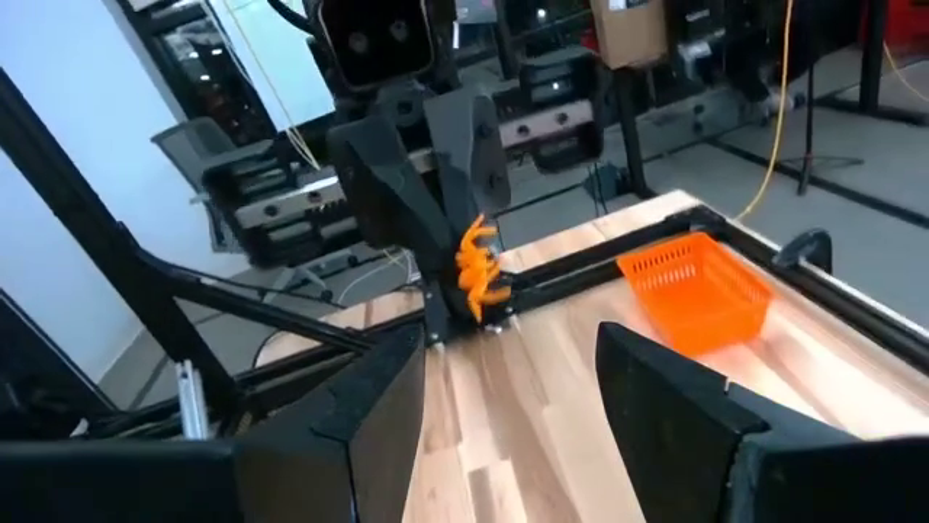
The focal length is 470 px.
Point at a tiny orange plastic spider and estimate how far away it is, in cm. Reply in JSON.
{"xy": [479, 266], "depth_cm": 15.3}
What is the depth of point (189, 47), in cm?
311.1
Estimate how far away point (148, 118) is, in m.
2.914
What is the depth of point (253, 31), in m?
2.632
